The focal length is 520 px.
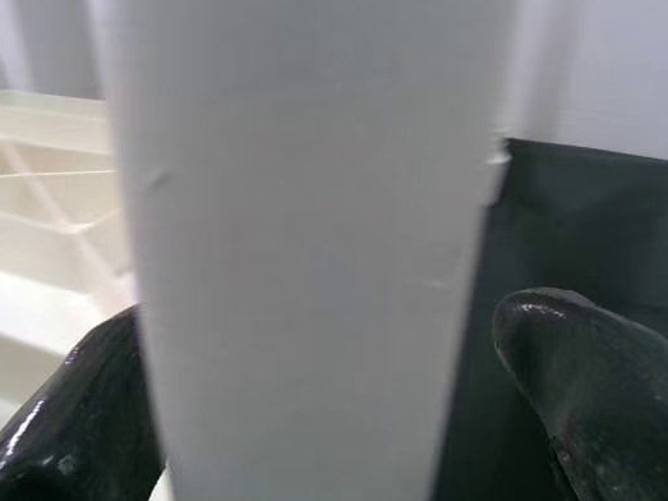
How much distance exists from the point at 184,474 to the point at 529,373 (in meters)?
0.057

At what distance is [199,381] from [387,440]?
2.4 centimetres

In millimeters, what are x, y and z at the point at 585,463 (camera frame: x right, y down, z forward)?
(33, 28, 68)

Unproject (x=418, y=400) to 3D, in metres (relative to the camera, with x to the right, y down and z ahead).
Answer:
(0.010, 0.019, 0.064)

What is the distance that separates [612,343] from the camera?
0.073 m

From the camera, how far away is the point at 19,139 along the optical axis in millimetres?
423

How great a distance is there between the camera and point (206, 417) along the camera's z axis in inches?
2.45

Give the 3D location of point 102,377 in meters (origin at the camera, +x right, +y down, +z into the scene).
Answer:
(-0.029, 0.016, 0.062)

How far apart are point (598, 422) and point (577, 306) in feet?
0.059

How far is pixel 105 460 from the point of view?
5.9 centimetres

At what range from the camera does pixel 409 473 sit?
0.069 m

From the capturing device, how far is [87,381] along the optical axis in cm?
6.2

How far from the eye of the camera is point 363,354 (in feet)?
0.188

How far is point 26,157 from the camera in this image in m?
0.406

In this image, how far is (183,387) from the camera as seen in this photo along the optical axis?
0.206 ft

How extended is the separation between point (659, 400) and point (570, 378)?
14 mm
